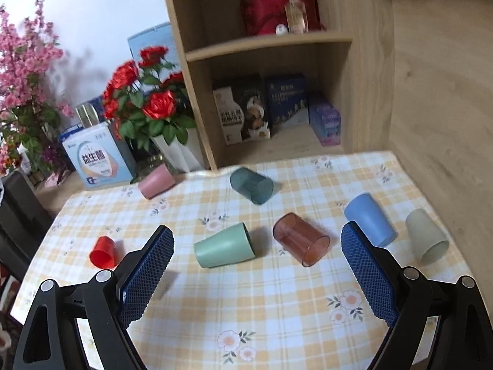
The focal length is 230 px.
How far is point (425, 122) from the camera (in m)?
0.419
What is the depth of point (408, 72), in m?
0.434
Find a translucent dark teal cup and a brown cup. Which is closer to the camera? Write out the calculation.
Translucent dark teal cup: at (253, 186), depth ≈ 51.8 cm
Brown cup: at (305, 241), depth ≈ 36.2 cm
Compare the depths: 36.2 < 51.8
Closer: brown cup
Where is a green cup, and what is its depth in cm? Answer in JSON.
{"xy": [229, 246], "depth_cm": 39.0}
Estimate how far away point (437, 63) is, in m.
0.320
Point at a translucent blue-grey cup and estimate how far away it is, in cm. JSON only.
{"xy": [362, 209], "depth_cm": 39.8}
